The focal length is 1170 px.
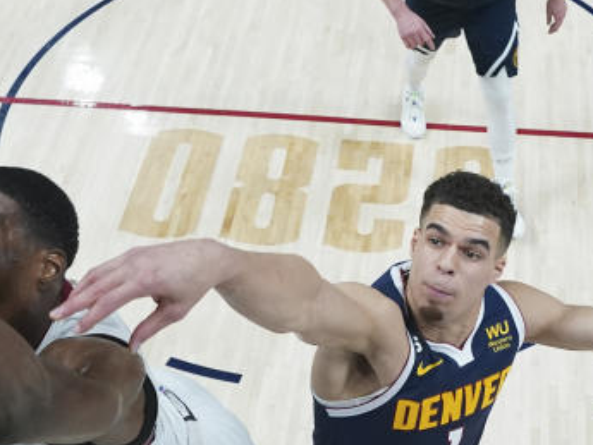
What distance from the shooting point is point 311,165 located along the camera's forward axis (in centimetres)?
562

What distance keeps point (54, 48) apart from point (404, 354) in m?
4.17

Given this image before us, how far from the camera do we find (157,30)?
6517 millimetres

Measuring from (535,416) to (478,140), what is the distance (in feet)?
5.56

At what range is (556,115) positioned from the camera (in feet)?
19.6

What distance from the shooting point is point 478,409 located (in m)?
2.83

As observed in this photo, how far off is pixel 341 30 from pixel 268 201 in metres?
1.53

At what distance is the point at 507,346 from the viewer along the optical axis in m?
2.84

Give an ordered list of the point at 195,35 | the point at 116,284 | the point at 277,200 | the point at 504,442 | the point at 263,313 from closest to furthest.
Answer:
the point at 116,284 < the point at 263,313 < the point at 504,442 < the point at 277,200 < the point at 195,35

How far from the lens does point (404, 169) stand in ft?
18.3

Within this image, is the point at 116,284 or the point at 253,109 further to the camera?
the point at 253,109

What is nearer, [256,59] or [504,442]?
[504,442]

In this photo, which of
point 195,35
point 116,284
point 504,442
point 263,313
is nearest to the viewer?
point 116,284

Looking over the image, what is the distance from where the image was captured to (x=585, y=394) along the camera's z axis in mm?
4570

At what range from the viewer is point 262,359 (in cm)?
467

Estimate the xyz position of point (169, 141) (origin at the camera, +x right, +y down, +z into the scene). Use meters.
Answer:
(-0.62, -0.39, 5.72)

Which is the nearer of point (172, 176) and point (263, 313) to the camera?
point (263, 313)

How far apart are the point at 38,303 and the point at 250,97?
3716 mm

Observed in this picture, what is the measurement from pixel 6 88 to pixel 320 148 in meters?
1.69

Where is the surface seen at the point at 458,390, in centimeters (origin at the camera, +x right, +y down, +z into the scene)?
(37, 39, 275)

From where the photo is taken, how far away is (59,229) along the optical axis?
2.48 metres

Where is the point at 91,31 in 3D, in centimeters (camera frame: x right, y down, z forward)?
(-113, -105, 647)

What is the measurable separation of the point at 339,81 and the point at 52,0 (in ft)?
5.91
